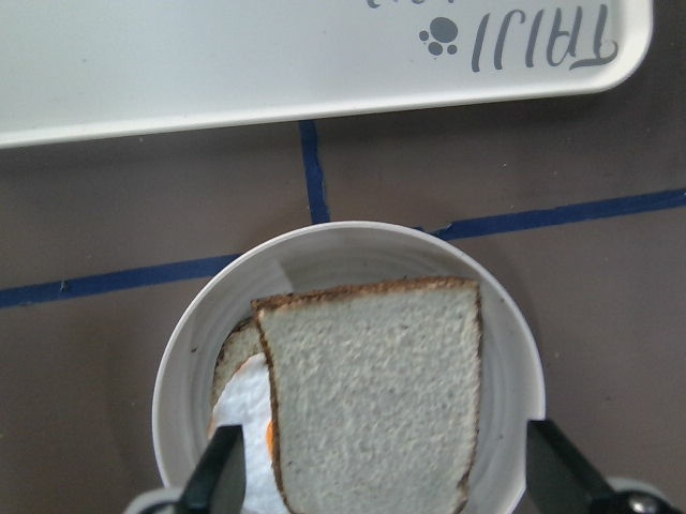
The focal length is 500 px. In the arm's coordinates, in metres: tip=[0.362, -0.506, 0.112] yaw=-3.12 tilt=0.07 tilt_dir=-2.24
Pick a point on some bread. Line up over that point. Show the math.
Bread: pixel (375, 363)
Going straight down, the gripper lands at: (364, 376)
Gap right in the picture ≈ 0.006 m
Gap up in the picture ≈ 0.006 m
Picture right, in the arm's axes = (cos(yaw), sin(yaw)) = (cos(-3.12), sin(-3.12)) = (-1.000, -0.022)
Picture up, in the arm's axes = (-sin(yaw), cos(yaw)) = (0.022, -1.000)
Move = gap right × picture right + gap up × picture up = 0.006 × (-1.000, -0.022) + 0.006 × (0.022, -1.000) = (-0.006, -0.006) m
Target = tip + move = (0.362, -0.506) + (-0.006, -0.006) = (0.356, -0.512) m
Distance to move = √((-0.006)² + (-0.006)²) = 0.008 m
Lined up before the move (within 0.02 m)? 0.008 < 0.02, so yes
